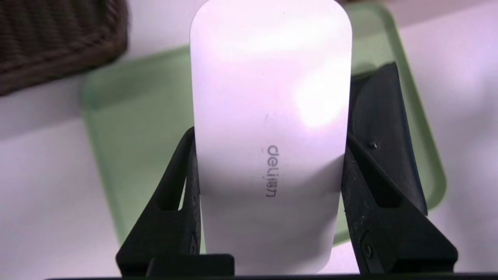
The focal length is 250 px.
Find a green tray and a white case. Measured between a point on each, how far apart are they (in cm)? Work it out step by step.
Green tray: pixel (137, 91), depth ≈ 29.0 cm
White case: pixel (270, 45), depth ≈ 9.9 cm
Difference across the image ≈ 13.9 cm
Depth difference = 29.0 - 9.9 = 19.1 cm
Straight-line distance = √(difference across the image² + depth difference²) = √(13.9² + 19.1²) = 23.6 cm
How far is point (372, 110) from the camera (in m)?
0.28
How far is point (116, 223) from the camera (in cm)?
28.0
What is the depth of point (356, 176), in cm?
10.0
